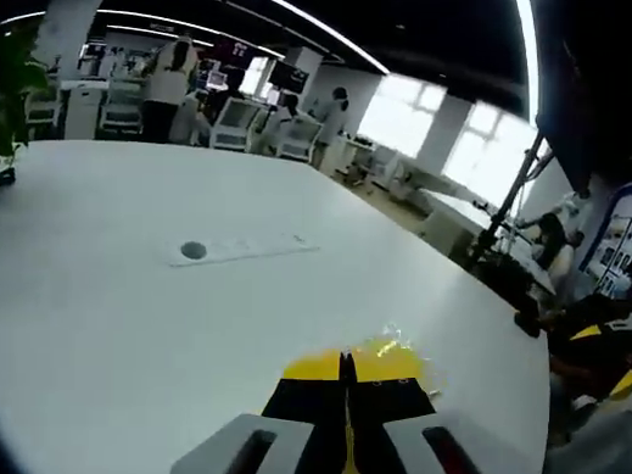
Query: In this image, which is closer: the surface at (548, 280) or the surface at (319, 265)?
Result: From the camera's viewpoint, the closer of the surface at (548, 280) and the surface at (319, 265) is the surface at (319, 265).
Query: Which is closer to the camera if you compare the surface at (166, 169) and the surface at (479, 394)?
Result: Of the two, the surface at (166, 169) and the surface at (479, 394), the one nearest the camera is the surface at (479, 394).
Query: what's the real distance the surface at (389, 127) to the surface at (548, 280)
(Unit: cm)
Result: distance from the surface at (389, 127) to the surface at (548, 280) is roughly 508.2cm
